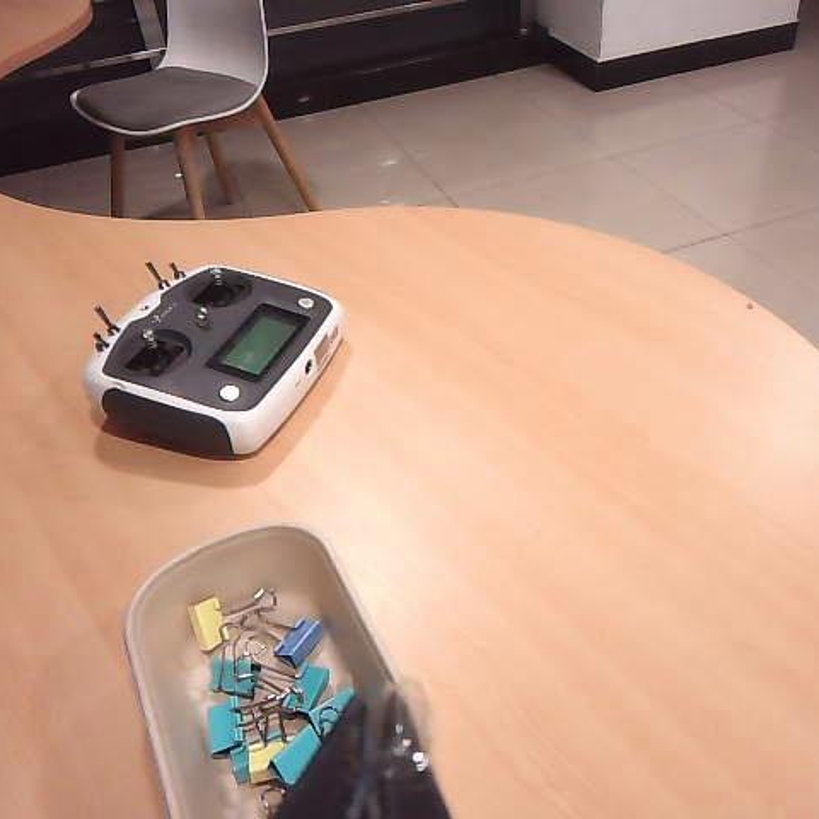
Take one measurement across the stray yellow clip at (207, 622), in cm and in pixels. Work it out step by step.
True span ≈ 2.6 cm
Endpoints: (202, 601), (213, 647)
Span in pixels = √((213 - 202)² + (647 - 601)²) = 47 px
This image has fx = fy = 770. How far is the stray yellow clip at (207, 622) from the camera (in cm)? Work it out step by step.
Distance = focal length · true span / span in pixels = 770 · 2.6 / 47 = 42.6 cm
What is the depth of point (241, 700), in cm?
41.0
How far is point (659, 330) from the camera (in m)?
0.65
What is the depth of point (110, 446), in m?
0.58
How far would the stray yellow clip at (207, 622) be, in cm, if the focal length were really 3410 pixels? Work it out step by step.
Distance = focal length · true span / span in pixels = 3410 · 2.6 / 47 = 188.6 cm
